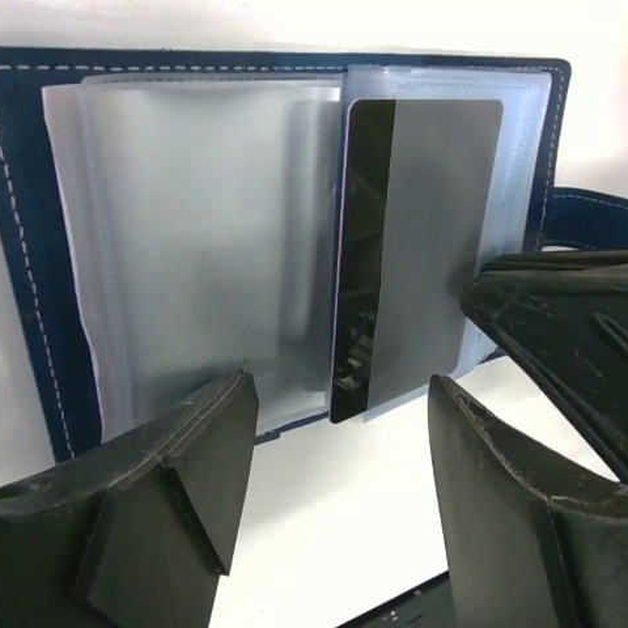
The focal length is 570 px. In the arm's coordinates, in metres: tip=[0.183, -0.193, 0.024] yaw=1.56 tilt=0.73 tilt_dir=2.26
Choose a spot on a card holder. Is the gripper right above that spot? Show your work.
Card holder: at (26, 110)
Going straight down, the gripper lands at: (305, 356)
Gap right in the picture ≈ -0.056 m
Gap up in the picture ≈ 0.069 m
Picture right, in the arm's axes = (cos(yaw), sin(yaw)) = (cos(1.56), sin(1.56)) = (0.011, 1.000)
Picture up, in the arm's axes = (-sin(yaw), cos(yaw)) = (-1.000, 0.011)
Move = gap right × picture right + gap up × picture up = -0.056 × (0.011, 1.000) + 0.069 × (-1.000, 0.011) = (-0.070, -0.055) m
Goal = tip + move = (0.183, -0.193) + (-0.070, -0.055) = (0.113, -0.248) m
Distance to move = √((-0.070)² + (-0.055)²) = 0.089 m
Lined up (within 0.02 m)? 0.089 ≥ 0.02, so no
